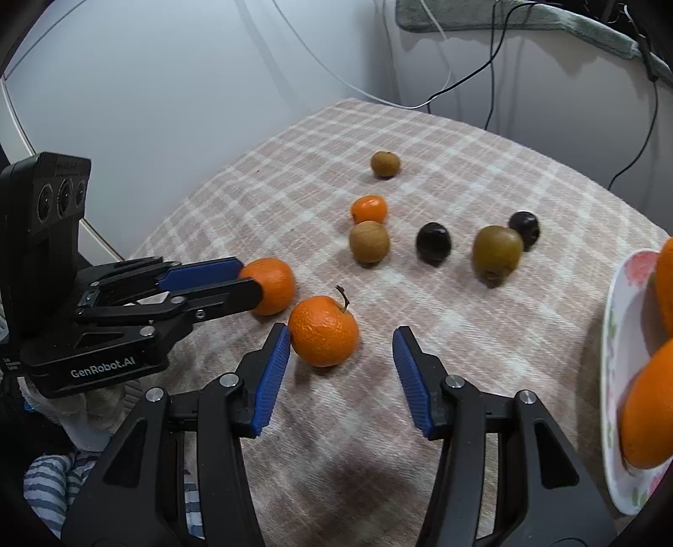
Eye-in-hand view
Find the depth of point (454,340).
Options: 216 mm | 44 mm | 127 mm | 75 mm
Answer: 127 mm
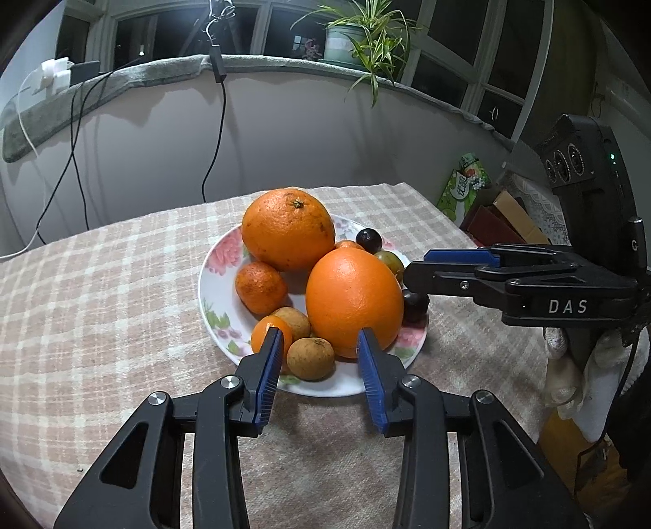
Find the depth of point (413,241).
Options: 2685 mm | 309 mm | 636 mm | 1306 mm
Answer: 309 mm
